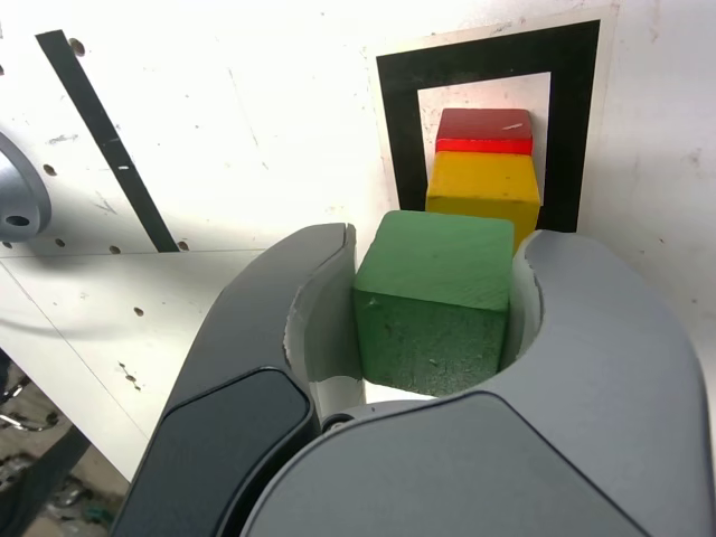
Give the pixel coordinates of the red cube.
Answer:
(483,129)

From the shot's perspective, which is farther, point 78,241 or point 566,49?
point 78,241

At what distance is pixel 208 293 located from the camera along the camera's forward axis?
1.134ft

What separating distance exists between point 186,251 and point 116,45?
0.456 feet

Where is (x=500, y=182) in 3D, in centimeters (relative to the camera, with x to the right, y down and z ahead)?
(5.5, -3.3, 16.5)

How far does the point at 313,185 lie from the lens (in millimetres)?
263

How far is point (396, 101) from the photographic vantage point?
22.2 centimetres

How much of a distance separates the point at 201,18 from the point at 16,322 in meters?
0.391

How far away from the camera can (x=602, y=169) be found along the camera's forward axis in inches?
8.66

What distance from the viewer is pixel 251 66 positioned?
0.227 meters

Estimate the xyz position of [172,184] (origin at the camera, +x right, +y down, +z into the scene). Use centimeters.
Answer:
(-12.0, -5.6, 28.7)

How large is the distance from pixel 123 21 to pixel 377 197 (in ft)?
0.539

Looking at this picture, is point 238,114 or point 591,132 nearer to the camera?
point 591,132

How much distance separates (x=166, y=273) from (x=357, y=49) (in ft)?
0.748

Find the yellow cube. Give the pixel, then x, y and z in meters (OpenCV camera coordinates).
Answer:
(483, 188), at (0.048, -0.030, 0.163)

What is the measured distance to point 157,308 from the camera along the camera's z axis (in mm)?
373

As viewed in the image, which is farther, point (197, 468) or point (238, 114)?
point (238, 114)

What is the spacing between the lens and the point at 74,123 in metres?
0.274

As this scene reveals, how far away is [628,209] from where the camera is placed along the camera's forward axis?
0.229m

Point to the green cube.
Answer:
[436, 298]
